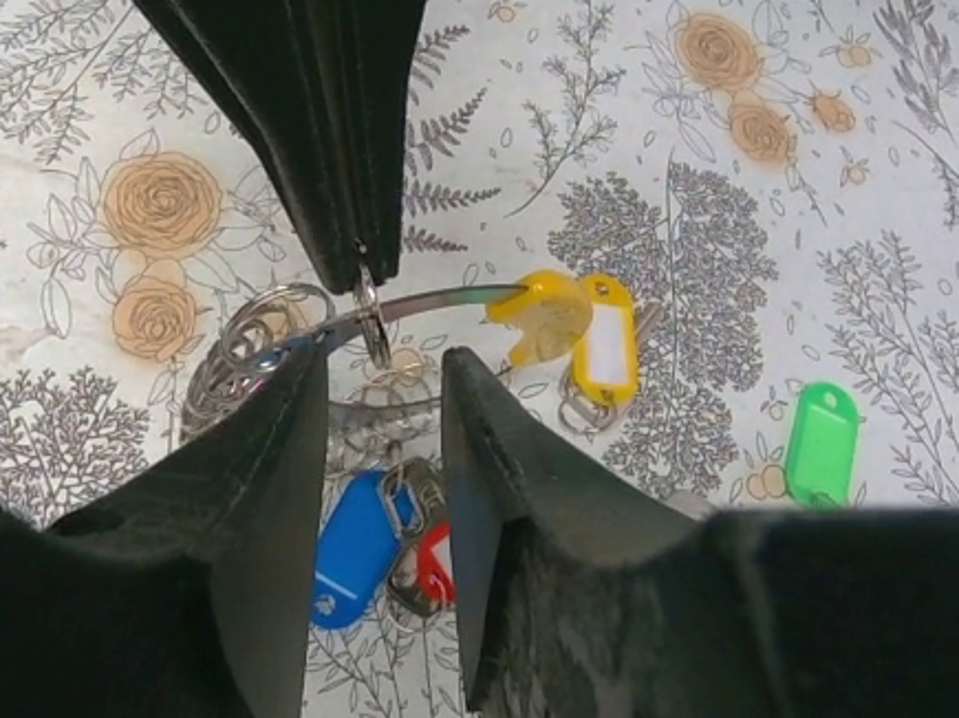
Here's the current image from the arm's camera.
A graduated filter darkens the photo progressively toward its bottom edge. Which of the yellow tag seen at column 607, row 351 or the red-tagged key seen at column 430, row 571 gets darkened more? the red-tagged key
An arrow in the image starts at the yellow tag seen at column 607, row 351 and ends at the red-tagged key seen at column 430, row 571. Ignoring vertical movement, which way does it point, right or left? left
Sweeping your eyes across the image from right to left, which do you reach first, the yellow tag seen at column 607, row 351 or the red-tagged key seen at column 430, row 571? the yellow tag
